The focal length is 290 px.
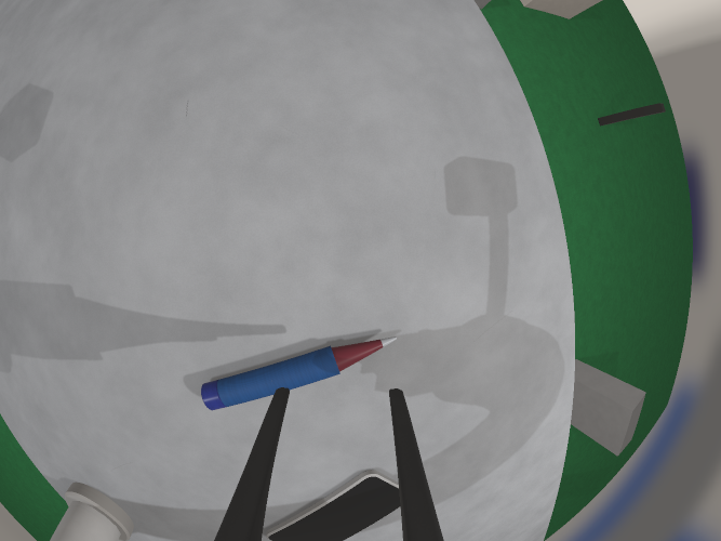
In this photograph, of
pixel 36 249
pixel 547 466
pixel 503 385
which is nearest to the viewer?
pixel 36 249

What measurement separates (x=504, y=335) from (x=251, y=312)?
0.19 metres

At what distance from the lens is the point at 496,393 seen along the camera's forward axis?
0.727 ft

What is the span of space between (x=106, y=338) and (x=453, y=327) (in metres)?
0.25

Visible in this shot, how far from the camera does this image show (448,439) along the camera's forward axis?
0.712ft

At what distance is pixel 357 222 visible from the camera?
174mm

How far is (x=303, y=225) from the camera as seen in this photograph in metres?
0.17

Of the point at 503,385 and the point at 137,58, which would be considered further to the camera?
the point at 503,385

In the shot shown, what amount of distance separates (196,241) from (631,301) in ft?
8.23

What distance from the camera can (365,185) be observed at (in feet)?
0.56

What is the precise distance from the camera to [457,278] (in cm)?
19.5

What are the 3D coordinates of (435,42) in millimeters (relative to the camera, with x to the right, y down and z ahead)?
(58, -175, 168)

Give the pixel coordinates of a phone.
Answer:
[339,514]

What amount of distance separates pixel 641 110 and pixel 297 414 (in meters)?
1.98

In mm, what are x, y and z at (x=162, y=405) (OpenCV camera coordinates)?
(-144, 98, 158)

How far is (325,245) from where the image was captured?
17.1 cm

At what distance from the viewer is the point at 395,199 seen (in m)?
0.18

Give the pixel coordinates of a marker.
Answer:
(286,373)

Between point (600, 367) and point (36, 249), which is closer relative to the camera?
point (36, 249)
